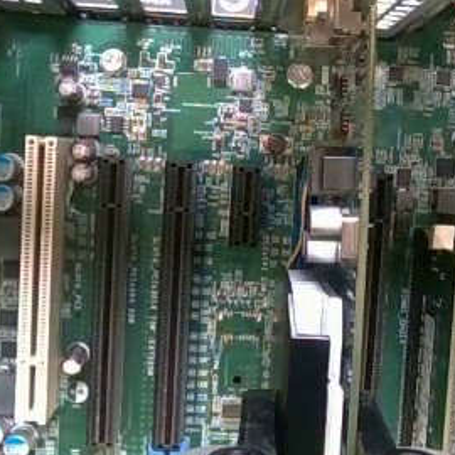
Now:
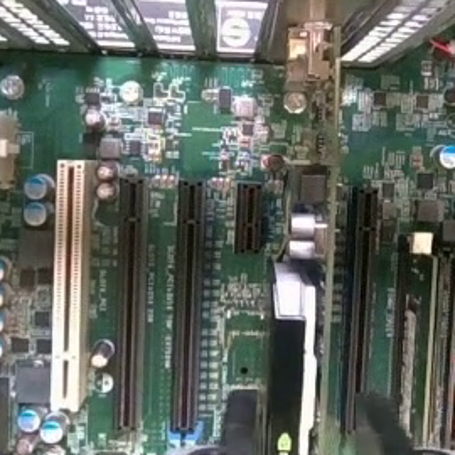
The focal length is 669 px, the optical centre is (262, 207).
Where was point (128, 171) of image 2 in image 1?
[109, 150]
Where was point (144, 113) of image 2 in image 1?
[127, 85]
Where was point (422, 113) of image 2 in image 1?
[443, 91]
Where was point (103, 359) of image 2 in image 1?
[76, 365]
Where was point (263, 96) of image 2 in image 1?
[264, 69]
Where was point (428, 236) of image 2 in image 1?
[451, 230]
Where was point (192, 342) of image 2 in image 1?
[179, 347]
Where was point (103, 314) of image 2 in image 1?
[78, 313]
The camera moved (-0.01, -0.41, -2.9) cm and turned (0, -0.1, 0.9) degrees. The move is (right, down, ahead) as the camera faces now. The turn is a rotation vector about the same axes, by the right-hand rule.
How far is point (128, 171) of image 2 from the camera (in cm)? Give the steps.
In image 1: (109, 150)
Lens distortion: small
Without the rotation = (109, 150) rotated by (0, 0.1, -0.9) degrees = (109, 152)
Parallax in x = 109 - 128 = -19 px
Pixels from centre = 109 - 262 = -153 px
Depth = (focal length * move right - pixels from centre * move ahead) / parallax = (669 * (-0.01) - (-153) * (-2.9)) / (-19) = (-6.69 - 443.7) / (-19) = -450.39 / (-19) = 23.7 cm
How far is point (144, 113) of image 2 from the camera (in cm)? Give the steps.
In image 1: (127, 85)
Lens distortion: small
Without the rotation = (127, 85) rotated by (0, 0.1, -0.9) degrees = (126, 87)
Parallax in y = 87 - 113 = -26 px
Pixels from centre = 87 - 207 = -120 px
Depth = (focal length * move down - pixels from centre * move ahead) / parallax = (669 * (-0.41) - (-120) * (-2.9)) / (-26) = (-274.29 - 348) / (-26) = -622.29 / (-26) = 23.9 cm
